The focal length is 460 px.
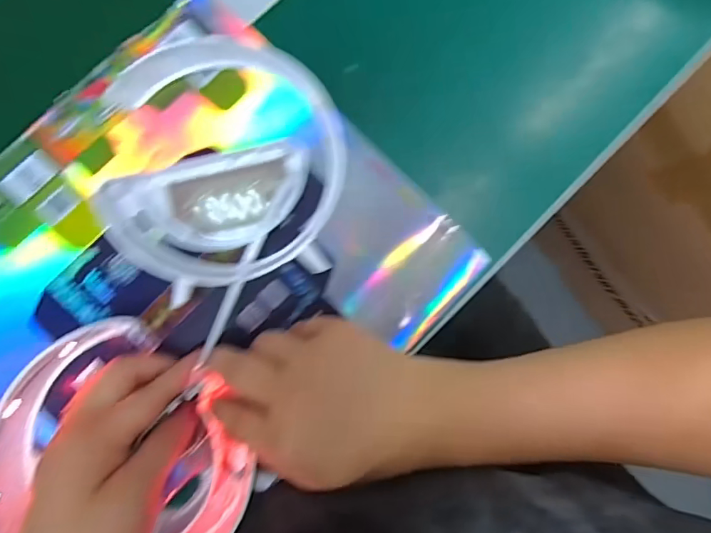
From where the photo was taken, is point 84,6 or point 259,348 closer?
point 259,348

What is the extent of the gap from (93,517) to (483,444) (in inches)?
7.47

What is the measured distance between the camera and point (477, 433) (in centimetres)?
24.2

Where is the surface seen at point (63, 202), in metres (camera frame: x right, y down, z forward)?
(-0.196, -0.045, 0.323)

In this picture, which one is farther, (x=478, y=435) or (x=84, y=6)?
(x=84, y=6)

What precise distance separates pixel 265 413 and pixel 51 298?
18.5cm

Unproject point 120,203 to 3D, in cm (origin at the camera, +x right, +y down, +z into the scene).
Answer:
(-14.7, -4.1, 30.1)

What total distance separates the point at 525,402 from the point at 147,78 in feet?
1.023

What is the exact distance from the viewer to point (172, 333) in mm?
331

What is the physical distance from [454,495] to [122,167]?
0.289 metres

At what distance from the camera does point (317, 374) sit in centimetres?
24.6

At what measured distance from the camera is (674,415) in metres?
0.228

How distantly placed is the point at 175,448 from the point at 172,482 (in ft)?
0.057

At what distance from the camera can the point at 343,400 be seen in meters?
0.238

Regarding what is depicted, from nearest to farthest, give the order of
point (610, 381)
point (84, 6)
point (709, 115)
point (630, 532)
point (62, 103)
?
point (630, 532) → point (610, 381) → point (62, 103) → point (709, 115) → point (84, 6)

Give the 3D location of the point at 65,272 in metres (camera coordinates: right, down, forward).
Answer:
(-0.196, 0.002, 0.331)

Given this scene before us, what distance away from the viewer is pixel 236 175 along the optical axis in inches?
12.61

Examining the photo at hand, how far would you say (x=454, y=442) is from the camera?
0.240 meters

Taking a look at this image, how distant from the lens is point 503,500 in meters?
0.209

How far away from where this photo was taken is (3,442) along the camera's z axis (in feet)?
1.022

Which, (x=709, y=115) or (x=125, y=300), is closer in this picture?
(x=125, y=300)

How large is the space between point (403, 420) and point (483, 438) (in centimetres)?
4.3

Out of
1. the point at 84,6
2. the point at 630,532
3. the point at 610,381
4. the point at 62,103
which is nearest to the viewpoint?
the point at 630,532
